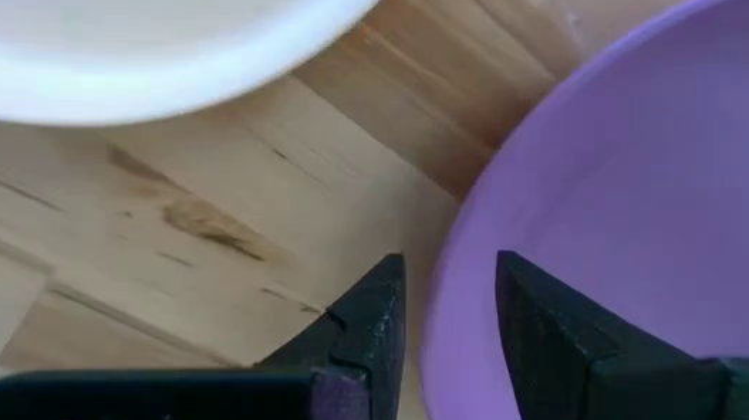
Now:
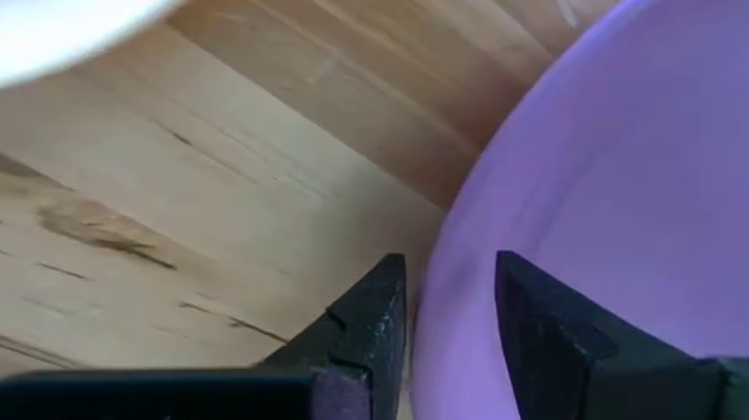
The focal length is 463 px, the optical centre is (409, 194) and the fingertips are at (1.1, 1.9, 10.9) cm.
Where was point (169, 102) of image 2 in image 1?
[275, 127]
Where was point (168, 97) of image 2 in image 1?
[275, 123]
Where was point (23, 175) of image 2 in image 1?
[154, 179]
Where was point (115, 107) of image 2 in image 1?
[237, 131]
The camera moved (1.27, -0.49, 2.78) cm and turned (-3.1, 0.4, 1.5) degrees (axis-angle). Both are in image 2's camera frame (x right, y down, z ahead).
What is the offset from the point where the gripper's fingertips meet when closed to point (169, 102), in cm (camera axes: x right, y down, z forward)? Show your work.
Same point in image 1: (275, 127)
Lens distortion: small
Without the rotation = (275, 127) rotated by (3.1, -0.4, -1.5) degrees = (268, 105)
Disparity in x = 268 - 169 = 99 px
Pixels from centre = 268 - 409 = -141 px
Depth = (focal length * move right - pixels from centre * move ahead) / disparity = (463 * 1.27 - (-141) * 2.78) / 99 = (588.01 - (-391.98)) / 99 = 979.99 / 99 = 9.9 cm
Right of the camera = (x - centre x) * depth / focal length = (169 - 409) * 9.9 / 463 = -5.1 cm
Down from the camera = (y - centre y) * depth / focal length = (102 - 194) * 9.9 / 463 = -2.0 cm
Offset = (right, down, depth) - fingertips = (-5.1, -2.0, 9.9) - (1.1, 1.9, 10.9) = (-6.2, -3.9, -1.0) cm
Between the fingers? no
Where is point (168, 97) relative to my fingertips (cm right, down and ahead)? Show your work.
Same point in image 1: (275, 123)
Lens distortion: small
Without the rotation = (275, 123) rotated by (3.1, -0.4, -1.5) degrees = (268, 101)
Disparity in x = 268 - 168 = 100 px
Pixels from centre = 268 - 409 = -141 px
Depth = (focal length * move right - pixels from centre * move ahead) / disparity = (463 * 1.27 - (-141) * 2.78) / 100 = (588.01 - (-391.98)) / 100 = 979.99 / 100 = 9.8 cm
Right of the camera = (x - centre x) * depth / focal length = (168 - 409) * 9.8 / 463 = -5.1 cm
Down from the camera = (y - centre y) * depth / focal length = (97 - 194) * 9.8 / 463 = -2.1 cm
Offset = (right, down, depth) - fingertips = (-5.1, -2.1, 9.8) - (1.1, 1.9, 10.9) = (-6.2, -4.0, -1.1) cm
Between the fingers? no
